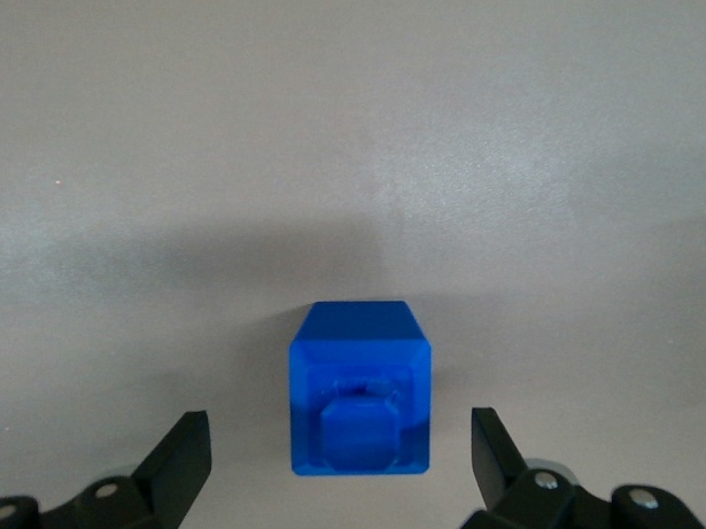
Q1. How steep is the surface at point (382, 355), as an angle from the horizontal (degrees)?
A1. 40°

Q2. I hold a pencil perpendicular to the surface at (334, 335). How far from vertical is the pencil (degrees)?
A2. 88°

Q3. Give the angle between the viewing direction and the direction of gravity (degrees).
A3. 6°

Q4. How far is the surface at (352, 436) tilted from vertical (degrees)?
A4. 87°

